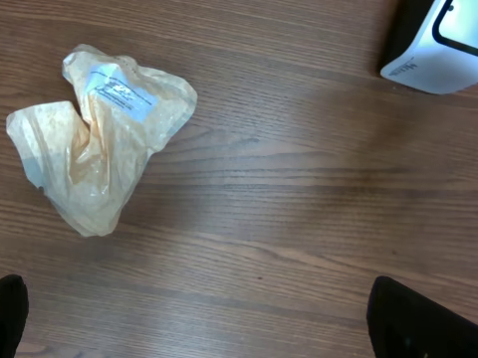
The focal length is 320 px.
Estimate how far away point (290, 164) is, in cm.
37.8
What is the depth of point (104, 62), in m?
0.311
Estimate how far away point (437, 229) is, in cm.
39.4
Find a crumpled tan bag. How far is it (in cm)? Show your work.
Pixel: (98, 134)
Endpoints: (46, 194), (136, 62)
Apparent span = √((136 - 46)² + (194 - 62)²) = 160 px
Actual span ≈ 16.0 cm
Depth = focal length × actual span / apparent span = 320 × 16.0 / 160 = 32.0 cm
